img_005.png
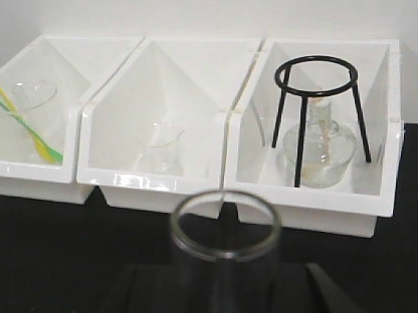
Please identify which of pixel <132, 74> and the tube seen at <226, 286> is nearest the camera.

the tube seen at <226, 286>

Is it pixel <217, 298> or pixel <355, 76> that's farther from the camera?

pixel <355, 76>

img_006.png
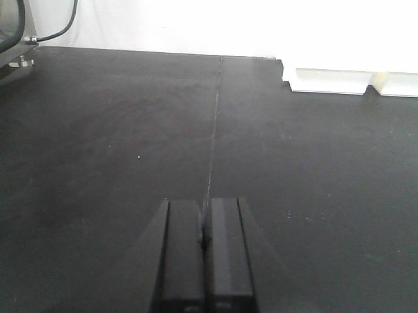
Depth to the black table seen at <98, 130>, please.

0.464 m

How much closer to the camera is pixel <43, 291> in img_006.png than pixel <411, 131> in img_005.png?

0.370 m

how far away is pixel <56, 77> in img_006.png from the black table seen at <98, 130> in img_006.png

0.239 m

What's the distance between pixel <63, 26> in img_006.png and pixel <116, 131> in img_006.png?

0.461 m

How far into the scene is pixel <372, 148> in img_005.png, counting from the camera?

0.563 m

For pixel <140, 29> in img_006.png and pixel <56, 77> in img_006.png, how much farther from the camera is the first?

0.146 m

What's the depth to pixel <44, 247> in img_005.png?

0.528 m

